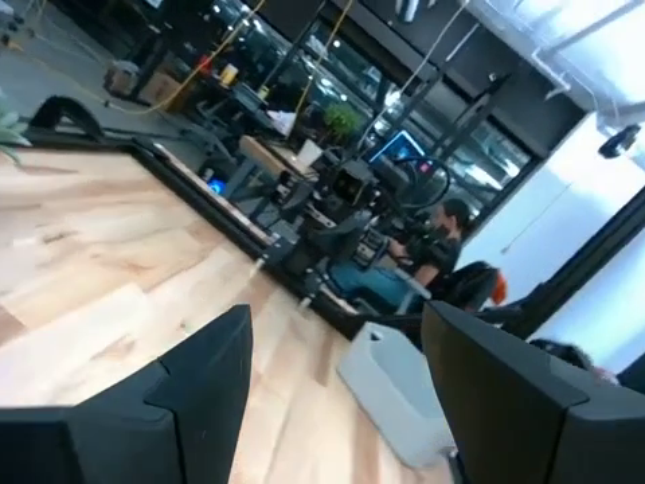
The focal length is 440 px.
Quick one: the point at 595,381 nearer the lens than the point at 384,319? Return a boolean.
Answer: True
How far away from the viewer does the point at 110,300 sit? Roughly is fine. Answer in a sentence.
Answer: Relative to the camera, the point at 110,300 sits at a depth of 41 cm.
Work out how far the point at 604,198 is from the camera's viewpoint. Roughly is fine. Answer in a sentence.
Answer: The range from the camera to the point at 604,198 is 414 cm.
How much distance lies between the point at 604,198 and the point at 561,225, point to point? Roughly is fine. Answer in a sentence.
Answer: Measured point to point, the point at 604,198 and the point at 561,225 are 44 cm apart.
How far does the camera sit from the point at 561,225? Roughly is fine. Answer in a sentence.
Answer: The distance from the camera to the point at 561,225 is 419 cm.
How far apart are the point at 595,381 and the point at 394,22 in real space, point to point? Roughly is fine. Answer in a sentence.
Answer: The direct distance between the point at 595,381 and the point at 394,22 works out to 489 cm.
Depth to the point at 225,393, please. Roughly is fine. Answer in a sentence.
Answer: Measured from the camera, the point at 225,393 is 8 cm away.
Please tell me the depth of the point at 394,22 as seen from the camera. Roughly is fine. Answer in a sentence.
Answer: From where the picture was taken, the point at 394,22 is about 438 cm away.
